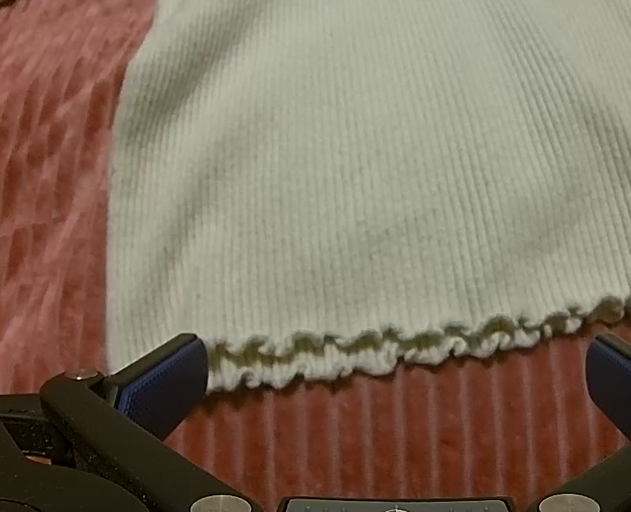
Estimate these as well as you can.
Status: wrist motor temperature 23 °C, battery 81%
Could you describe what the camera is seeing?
A cream or pale ribbed garment with a ruffled edge lies on a reddish-pink, striped-textured fabric. The two dark fingers of a gripper, with blue pads, reach in from the bottom corners.

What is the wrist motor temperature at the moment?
23 °C

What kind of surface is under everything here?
A reddish-pink ribbed fabric

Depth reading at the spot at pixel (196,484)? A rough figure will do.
about 7 cm

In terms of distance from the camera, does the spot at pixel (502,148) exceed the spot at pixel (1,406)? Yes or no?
yes

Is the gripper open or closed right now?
The gripper is open, with its two fingers spread wide apart.

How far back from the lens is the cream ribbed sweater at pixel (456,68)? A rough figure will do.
about 26 cm

